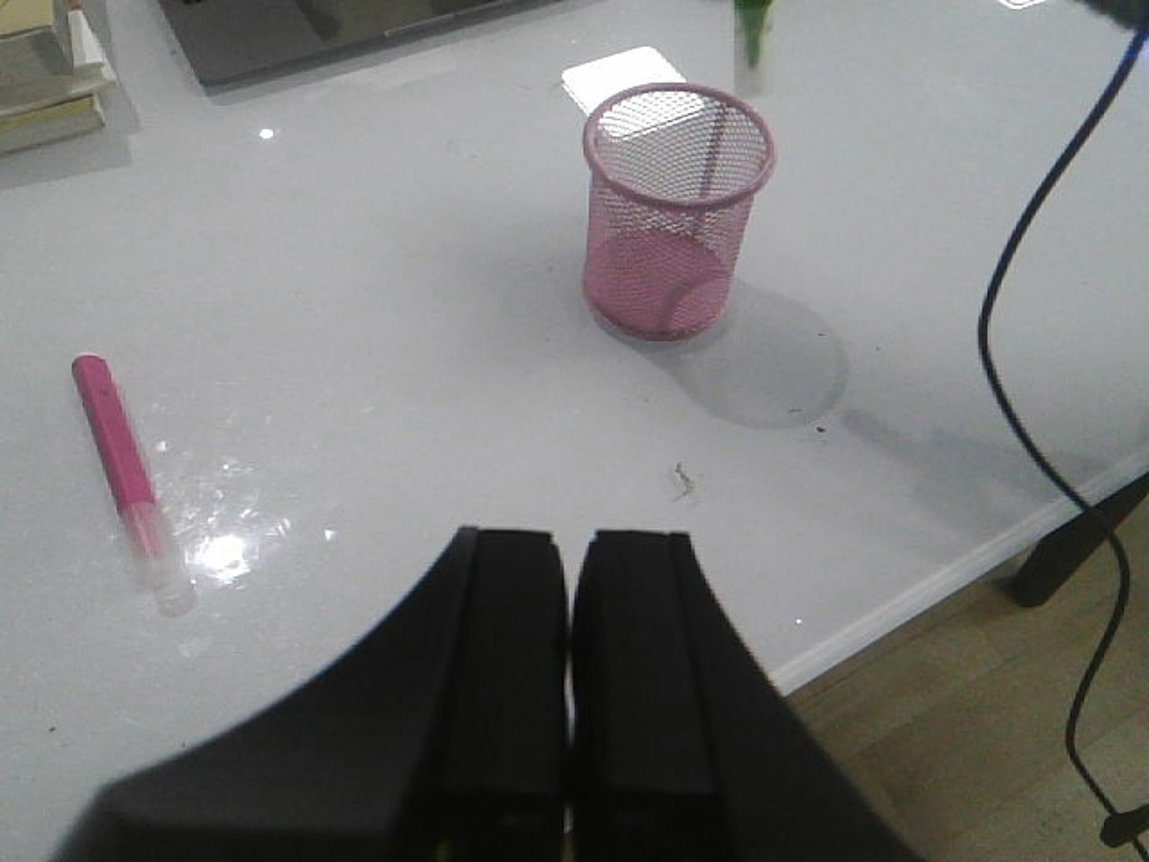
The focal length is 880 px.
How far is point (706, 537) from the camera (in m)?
0.396
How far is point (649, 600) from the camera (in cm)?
9.9
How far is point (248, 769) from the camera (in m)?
0.066
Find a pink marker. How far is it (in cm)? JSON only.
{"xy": [153, 546], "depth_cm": 38.5}
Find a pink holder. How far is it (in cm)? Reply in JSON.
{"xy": [679, 153], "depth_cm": 44.9}
